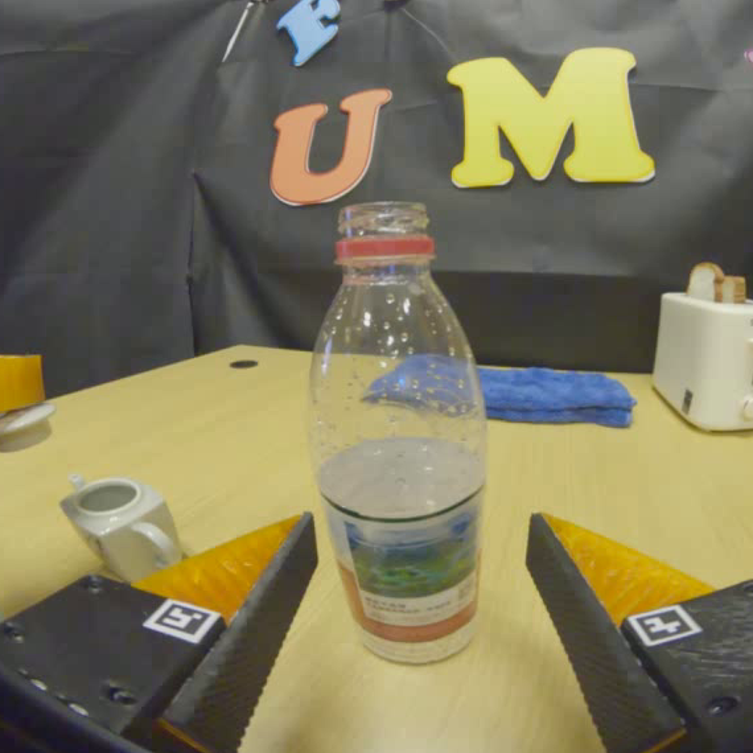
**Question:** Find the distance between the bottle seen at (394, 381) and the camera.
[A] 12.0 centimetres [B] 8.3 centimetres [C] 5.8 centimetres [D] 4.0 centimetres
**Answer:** A

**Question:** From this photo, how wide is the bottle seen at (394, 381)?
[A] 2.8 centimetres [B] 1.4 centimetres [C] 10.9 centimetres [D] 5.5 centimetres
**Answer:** D

